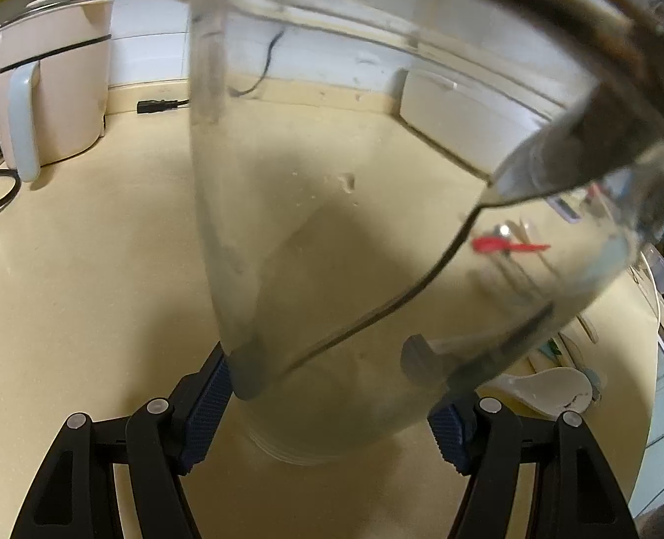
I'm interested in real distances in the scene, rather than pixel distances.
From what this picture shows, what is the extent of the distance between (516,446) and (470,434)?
0.046 feet

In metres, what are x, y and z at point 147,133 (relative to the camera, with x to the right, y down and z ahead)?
(-0.230, -0.171, 0.301)

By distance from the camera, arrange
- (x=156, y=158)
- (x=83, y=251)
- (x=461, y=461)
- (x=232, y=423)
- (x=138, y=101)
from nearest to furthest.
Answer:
(x=461, y=461) → (x=232, y=423) → (x=83, y=251) → (x=156, y=158) → (x=138, y=101)

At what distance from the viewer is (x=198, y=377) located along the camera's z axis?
8.3 cm

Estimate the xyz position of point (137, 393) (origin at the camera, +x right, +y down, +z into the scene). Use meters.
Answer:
(-0.094, 0.061, 0.117)

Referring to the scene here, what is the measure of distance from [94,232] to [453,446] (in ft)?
0.820

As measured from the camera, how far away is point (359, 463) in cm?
12.2

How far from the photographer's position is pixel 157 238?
0.623ft

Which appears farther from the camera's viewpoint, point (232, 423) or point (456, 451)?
point (232, 423)

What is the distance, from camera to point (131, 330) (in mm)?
138

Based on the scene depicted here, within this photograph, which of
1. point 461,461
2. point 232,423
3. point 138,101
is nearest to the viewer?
point 461,461

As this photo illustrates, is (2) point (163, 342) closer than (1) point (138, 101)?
Yes

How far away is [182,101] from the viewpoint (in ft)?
1.215

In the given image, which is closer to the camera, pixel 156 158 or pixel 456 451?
pixel 456 451

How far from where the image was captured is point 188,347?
0.144m

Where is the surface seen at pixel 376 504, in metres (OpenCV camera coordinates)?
(0.021, 0.108, 0.108)

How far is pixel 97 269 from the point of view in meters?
0.157

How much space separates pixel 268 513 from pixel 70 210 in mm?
263

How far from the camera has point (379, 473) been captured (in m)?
0.120

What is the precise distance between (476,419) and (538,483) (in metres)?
0.030

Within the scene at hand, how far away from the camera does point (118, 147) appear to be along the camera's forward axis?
26.6cm

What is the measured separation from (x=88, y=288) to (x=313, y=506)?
17.5 centimetres

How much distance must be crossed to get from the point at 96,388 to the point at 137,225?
0.423 feet
